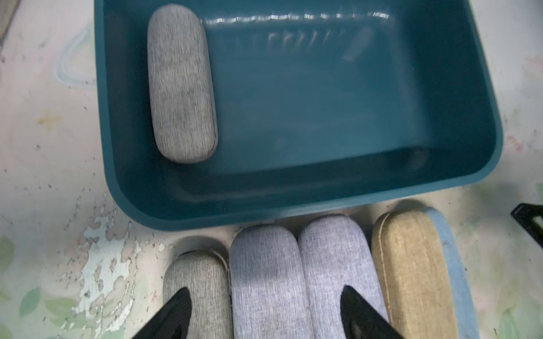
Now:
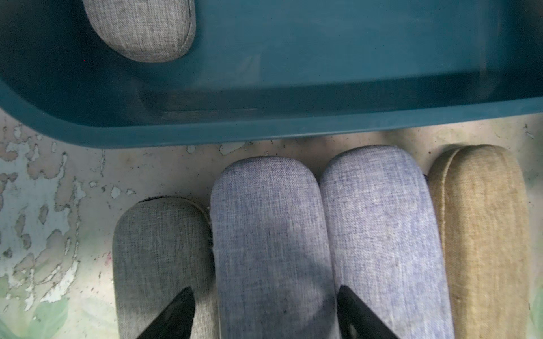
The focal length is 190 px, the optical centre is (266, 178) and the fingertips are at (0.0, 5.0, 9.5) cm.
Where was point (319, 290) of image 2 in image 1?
[299, 314]
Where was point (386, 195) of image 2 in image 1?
[338, 249]
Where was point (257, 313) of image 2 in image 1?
[259, 329]
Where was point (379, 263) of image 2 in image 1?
[336, 294]
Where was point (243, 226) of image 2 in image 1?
[249, 272]
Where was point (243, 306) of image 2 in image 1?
[251, 324]
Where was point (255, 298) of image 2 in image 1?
[258, 319]
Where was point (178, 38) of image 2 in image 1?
[208, 149]
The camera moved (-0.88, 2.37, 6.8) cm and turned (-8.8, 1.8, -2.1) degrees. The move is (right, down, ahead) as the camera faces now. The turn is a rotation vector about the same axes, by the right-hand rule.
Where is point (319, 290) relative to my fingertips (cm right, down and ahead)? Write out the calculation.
Same point in image 1: (299, 314)
Lens distortion: small
Corrected for the turn = (299, 314) rotated by (8.8, -1.8, 2.1) degrees = (286, 274)
Parallax in x = 286 - 319 = -33 px
Pixels from centre = 286 - 266 = 20 px
Depth = (focal length × move right - pixels from centre × move ahead) / parallax = (190 × (-0.88) - 20 × 6.8) / (-33) = (-167.2 - 136) / (-33) = -303.2 / (-33) = 9.2 cm
Right of the camera ≈ 2.6 cm
Down from the camera ≈ 5.1 cm
From the fingertips = (right, down, depth) - fingertips = (2.6, 5.1, 9.2) - (0.0, 5.0, 9.5) = (2.6, 0.1, -0.3) cm
Would closing now pinch that exact spot? maybe
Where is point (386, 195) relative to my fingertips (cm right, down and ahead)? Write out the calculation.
Same point in image 1: (338, 249)
Lens distortion: small
Corrected for the turn = (338, 249) rotated by (8.8, -1.8, 2.1) degrees = (326, 219)
Parallax in x = 326 - 386 = -60 px
Pixels from centre = 326 - 266 = 60 px
Depth = (focal length × move right - pixels from centre × move ahead) / parallax = (190 × (-0.88) - 60 × 6.8) / (-60) = (-167.2 - 408) / (-60) = -575.2 / (-60) = 9.6 cm
Right of the camera = (x - centre x) × depth / focal length = (386 - 266) × 9.6 / 190 = 6.1 cm
Down from the camera = (y - centre y) × depth / focal length = (195 - 178) × 9.6 / 190 = 0.9 cm
From the fingertips = (right, down, depth) - fingertips = (6.1, 0.9, 9.6) - (0.0, 5.0, 9.5) = (6.1, -4.1, 0.1) cm
Would closing now pinch that exact spot? no
